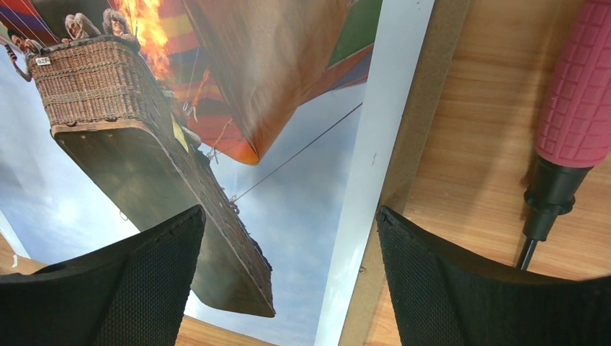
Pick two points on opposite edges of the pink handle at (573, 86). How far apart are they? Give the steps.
Physical span ≈ 4.7 cm
Endpoints: (573, 23), (573, 166)
Span in the image = 166 - 23 = 143 px
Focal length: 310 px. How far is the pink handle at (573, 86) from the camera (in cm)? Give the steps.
Depth = focal length · physical span / span in the image = 310 · 4.7 / 143 = 10.2 cm
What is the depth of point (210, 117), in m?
0.151
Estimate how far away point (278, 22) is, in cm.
12.0
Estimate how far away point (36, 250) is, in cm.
28.0
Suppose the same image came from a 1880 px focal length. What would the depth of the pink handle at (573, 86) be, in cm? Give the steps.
Depth = focal length · physical span / span in the image = 1880 · 4.7 / 143 = 61.8 cm
